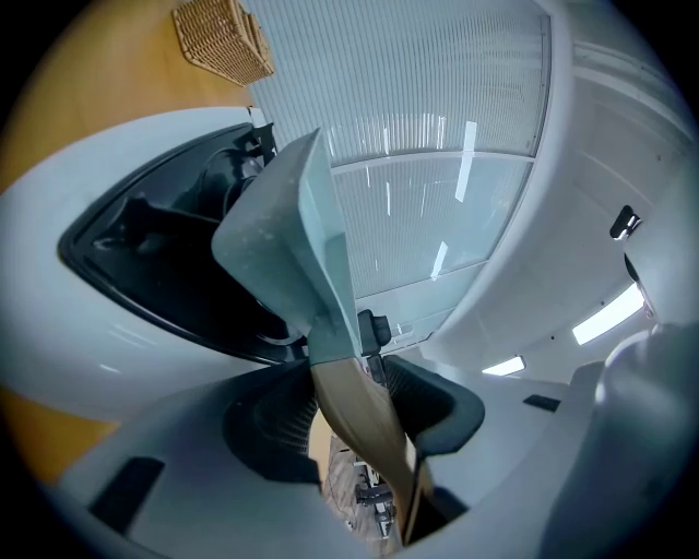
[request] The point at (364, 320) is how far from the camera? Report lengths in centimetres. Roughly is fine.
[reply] Maybe 159cm.
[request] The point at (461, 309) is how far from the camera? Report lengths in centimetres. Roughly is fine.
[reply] Maybe 234cm.
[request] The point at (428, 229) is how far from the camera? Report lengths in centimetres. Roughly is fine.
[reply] Maybe 101cm.
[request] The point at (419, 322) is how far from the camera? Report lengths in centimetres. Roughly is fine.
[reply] Maybe 241cm.
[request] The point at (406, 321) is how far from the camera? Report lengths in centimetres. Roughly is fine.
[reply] Maybe 224cm.
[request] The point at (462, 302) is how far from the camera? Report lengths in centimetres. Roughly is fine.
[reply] Maybe 212cm.
